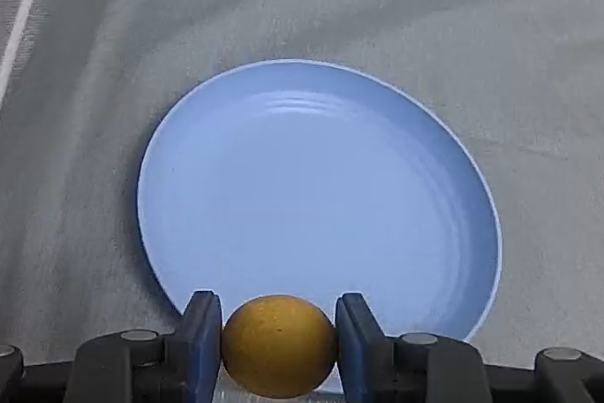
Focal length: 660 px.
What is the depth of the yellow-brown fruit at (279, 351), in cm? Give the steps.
Actual size ≈ 2.2 cm
Edge pixels: (279, 295), (279, 399)
Apparent size = 399 - 295 = 104 px
Distance = focal length * actual size / apparent size = 660 * 2.2 / 104 = 14.0 cm
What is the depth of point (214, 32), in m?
0.415
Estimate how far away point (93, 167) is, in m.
0.342
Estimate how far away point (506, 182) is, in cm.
40.3
